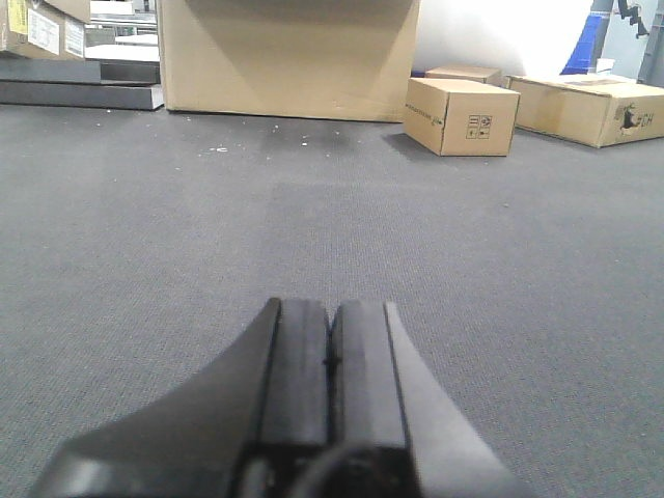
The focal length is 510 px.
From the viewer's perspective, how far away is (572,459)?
254 millimetres

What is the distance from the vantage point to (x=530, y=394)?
0.972 feet

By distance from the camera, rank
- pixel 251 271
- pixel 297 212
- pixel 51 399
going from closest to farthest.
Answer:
pixel 51 399 → pixel 251 271 → pixel 297 212

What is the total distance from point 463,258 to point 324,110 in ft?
1.797

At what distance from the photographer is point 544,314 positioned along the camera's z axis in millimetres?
376

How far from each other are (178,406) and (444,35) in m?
1.104

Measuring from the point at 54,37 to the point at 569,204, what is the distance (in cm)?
92.8

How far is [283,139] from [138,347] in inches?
20.71

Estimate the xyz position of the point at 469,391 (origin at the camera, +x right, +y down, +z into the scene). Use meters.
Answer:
(0.087, 0.098, 0.295)

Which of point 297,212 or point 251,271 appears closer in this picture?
point 251,271

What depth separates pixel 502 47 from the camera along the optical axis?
3.355 feet

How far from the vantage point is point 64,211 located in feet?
1.633

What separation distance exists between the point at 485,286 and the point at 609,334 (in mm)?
91

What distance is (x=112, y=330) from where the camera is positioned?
329 millimetres

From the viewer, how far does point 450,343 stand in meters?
0.337

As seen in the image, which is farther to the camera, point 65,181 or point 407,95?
point 407,95

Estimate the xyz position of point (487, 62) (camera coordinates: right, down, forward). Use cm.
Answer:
(34.4, -32.3, 104.5)

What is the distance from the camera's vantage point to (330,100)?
3.044 ft

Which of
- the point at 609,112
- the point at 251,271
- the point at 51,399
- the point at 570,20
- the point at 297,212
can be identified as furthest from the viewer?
the point at 570,20

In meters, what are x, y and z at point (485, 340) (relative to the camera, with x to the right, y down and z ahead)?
(0.112, 0.079, 0.343)

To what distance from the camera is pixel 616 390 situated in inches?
11.93

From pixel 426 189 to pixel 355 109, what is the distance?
0.361 m

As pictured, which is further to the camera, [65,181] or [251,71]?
[251,71]
